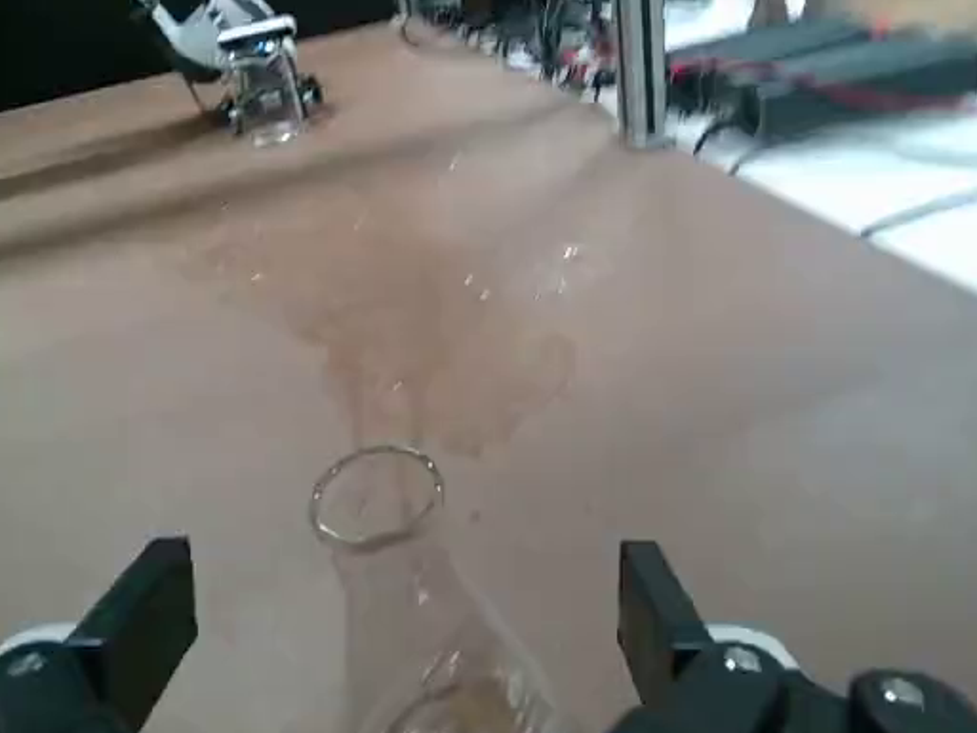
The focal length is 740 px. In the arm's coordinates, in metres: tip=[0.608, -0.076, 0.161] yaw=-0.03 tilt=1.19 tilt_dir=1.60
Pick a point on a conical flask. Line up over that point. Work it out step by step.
Conical flask: pixel (438, 674)
Going straight down, the gripper lands: below the picture
Error right in the picture ≈ -0.023 m
Error up in the picture ≈ 0.076 m
Picture right, in the arm's axes = (cos(yaw), sin(yaw)) = (cos(-0.03), sin(-0.03)) = (1.000, -0.030)
Picture up, in the arm's axes = (-sin(yaw), cos(yaw)) = (0.030, 1.000)
Move = error right × picture right + error up × picture up = -0.023 × (1.000, -0.030) + 0.076 × (0.030, 1.000) = (-0.021, 0.077) m
Target = tip + move = (0.608, -0.076) + (-0.021, 0.077) = (0.587, 0.001) m
Length of the move = √((-0.021)² + 0.077²) = 0.080 m
Lined up already (within 0.02 m)? 0.080 ≥ 0.02, so no
